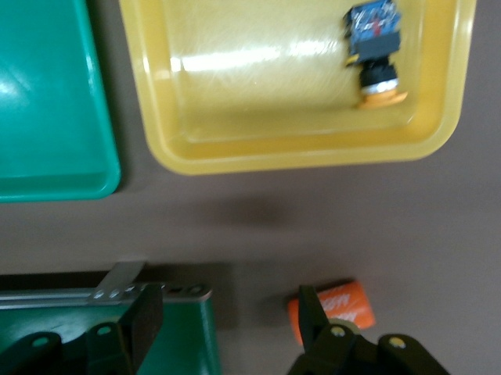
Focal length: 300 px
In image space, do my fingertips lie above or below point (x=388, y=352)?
In the image, the fingertips are above point (x=388, y=352).
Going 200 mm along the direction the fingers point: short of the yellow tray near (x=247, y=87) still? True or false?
False
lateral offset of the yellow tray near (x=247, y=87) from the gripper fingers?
Maybe 8 mm right.
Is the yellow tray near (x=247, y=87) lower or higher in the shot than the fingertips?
The yellow tray near (x=247, y=87) is higher in the shot.
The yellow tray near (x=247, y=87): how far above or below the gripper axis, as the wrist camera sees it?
Just 137 mm up.
